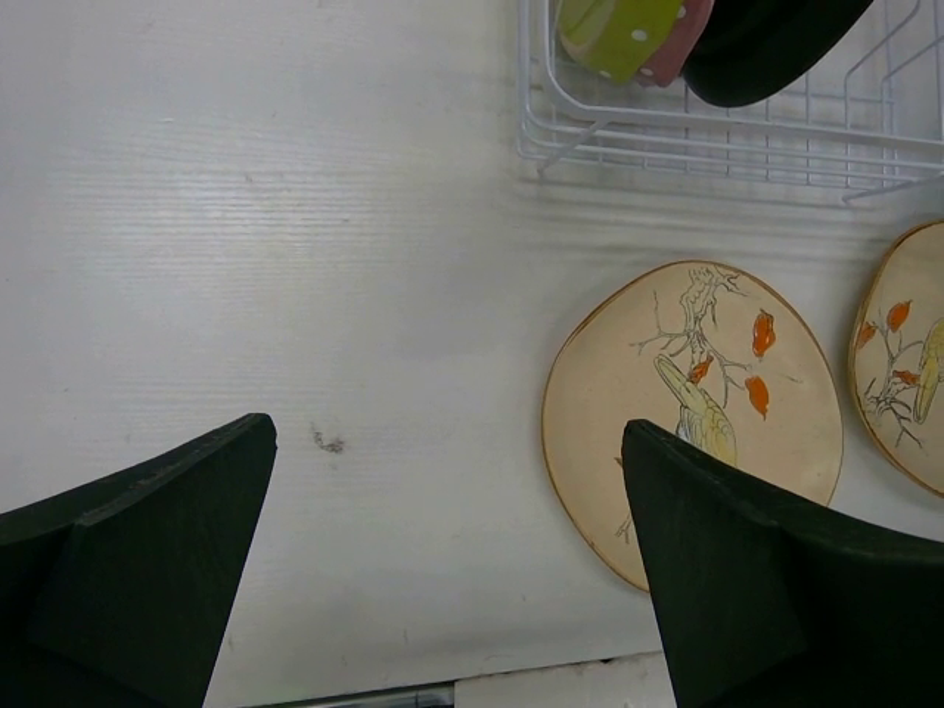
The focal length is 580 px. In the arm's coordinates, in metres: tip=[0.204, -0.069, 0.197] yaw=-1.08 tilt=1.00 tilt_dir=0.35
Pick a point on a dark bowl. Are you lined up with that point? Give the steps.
Dark bowl: pixel (758, 44)
Where the gripper would land if lowered vertically: (383, 424)
Gap right in the picture ≈ 0.156 m
Gap up in the picture ≈ 0.175 m
Picture right, in the arm's axes = (cos(yaw), sin(yaw)) = (cos(-1.08), sin(-1.08)) = (0.471, -0.882)
Picture up, in the arm's axes = (-sin(yaw), cos(yaw)) = (0.882, 0.471)
Move = gap right · picture right + gap up · picture up = 0.156 · (0.471, -0.882) + 0.175 · (0.882, 0.471) = (0.228, -0.055) m
New position = tip + move = (0.204, -0.069) + (0.228, -0.055) = (0.432, -0.124) m
Distance to move = √(0.228² + (-0.055)²) = 0.235 m
Lined up (within 0.02 m)? 0.235 ≥ 0.02, so no
